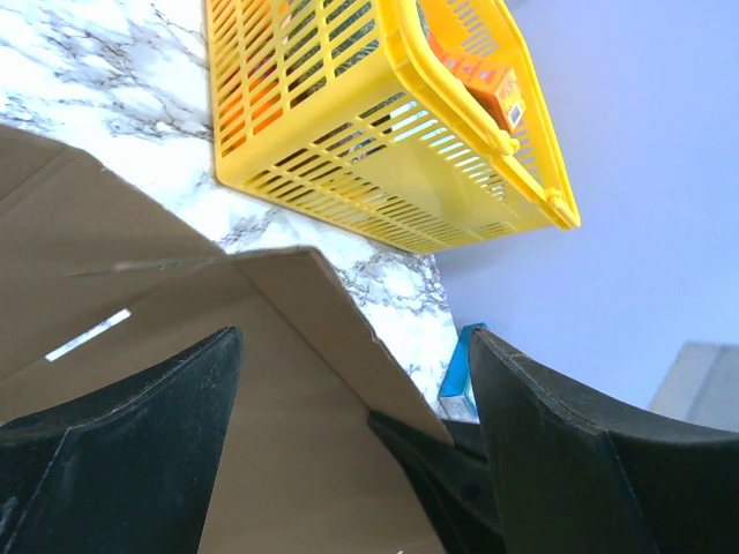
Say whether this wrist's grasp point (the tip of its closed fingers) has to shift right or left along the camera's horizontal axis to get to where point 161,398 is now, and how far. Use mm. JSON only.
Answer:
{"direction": "left", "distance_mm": 38}

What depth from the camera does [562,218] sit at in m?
0.556

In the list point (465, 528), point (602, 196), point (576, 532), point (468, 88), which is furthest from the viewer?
point (602, 196)

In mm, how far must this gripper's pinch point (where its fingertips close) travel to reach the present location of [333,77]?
237

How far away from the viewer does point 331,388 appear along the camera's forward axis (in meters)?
0.234

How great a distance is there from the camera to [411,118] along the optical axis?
0.345 metres

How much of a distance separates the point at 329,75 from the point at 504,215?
1.021 ft

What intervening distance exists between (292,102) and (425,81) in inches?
4.80

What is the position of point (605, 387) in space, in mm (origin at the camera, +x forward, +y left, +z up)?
(703, -365, -164)

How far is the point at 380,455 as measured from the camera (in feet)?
0.807

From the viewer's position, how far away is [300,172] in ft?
1.343

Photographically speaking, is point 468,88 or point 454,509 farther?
point 468,88

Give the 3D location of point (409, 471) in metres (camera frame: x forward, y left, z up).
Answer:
(0.224, -0.018, -0.094)

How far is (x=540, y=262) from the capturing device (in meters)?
0.745

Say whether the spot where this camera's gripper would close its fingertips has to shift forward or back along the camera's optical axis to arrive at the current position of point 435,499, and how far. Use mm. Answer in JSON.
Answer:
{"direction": "forward", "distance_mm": 59}

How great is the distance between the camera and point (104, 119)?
0.352 meters

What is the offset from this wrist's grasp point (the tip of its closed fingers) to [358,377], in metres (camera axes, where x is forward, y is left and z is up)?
(0.067, 0.000, -0.027)

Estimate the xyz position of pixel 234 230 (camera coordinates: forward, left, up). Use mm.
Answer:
(430, 131, 50)

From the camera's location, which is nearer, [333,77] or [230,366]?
[230,366]

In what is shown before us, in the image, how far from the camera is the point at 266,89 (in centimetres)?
37.8

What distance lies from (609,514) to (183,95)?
469 mm

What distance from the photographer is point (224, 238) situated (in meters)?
0.417

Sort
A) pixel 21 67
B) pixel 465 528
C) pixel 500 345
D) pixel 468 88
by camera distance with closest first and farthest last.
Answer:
pixel 500 345 → pixel 465 528 → pixel 21 67 → pixel 468 88

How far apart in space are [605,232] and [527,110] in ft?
0.727

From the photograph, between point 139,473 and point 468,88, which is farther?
point 468,88

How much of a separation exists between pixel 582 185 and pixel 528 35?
264 mm

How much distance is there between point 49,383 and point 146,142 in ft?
0.703
